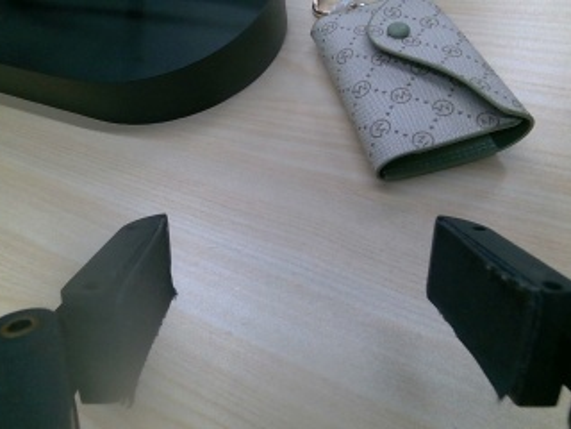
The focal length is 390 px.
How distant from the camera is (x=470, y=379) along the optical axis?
128mm

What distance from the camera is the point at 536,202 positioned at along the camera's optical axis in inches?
6.25

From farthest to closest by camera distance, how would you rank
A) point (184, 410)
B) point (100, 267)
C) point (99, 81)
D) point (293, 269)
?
point (99, 81) > point (293, 269) > point (184, 410) > point (100, 267)

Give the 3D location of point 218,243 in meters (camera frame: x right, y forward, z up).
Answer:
(-0.029, 0.163, -0.012)

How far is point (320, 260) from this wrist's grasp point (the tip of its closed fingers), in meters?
0.04

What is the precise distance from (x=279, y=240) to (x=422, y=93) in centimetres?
8.6

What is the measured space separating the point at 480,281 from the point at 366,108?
10.7 centimetres

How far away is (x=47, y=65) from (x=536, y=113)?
281mm

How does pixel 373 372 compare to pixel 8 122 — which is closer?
pixel 373 372

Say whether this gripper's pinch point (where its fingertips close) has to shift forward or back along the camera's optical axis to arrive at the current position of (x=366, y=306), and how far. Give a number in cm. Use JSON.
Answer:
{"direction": "forward", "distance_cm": 3.1}

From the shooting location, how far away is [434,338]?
0.14m

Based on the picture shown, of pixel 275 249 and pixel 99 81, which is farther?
pixel 99 81

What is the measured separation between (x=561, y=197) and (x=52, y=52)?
0.30 meters

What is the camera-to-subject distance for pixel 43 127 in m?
0.21

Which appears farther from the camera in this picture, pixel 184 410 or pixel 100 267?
pixel 184 410

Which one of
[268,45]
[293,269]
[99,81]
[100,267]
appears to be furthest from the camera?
[268,45]

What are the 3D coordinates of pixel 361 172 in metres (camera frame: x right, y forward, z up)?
(0.033, 0.174, 0.019)

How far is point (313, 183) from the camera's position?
0.571 ft

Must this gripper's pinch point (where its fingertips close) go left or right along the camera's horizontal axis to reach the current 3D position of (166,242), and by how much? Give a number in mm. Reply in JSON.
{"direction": "left", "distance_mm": 32}

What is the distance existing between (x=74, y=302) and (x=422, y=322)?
11.5 centimetres

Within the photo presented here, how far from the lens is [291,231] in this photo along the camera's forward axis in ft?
0.53

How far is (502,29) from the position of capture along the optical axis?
21.4 cm

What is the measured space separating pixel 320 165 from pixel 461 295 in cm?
10.2

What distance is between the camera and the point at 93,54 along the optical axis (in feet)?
0.79

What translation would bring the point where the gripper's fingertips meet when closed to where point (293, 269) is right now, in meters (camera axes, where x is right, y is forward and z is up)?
(0.000, 0.041, -0.013)

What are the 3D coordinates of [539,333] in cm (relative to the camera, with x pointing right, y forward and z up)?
(4.3, 6.8, -2.0)

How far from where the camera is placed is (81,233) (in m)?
0.17
